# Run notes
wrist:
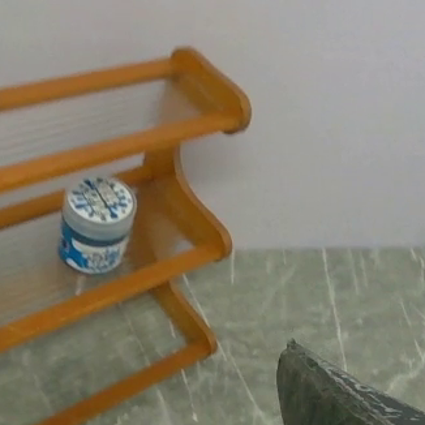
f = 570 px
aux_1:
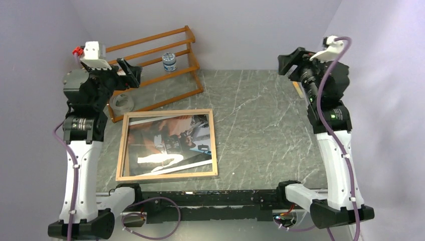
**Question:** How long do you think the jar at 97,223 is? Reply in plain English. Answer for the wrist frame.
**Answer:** Tip to tip, the jar at 97,223 measures about 8.9 cm.

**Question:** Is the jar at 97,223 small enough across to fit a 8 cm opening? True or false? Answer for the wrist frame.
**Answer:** true

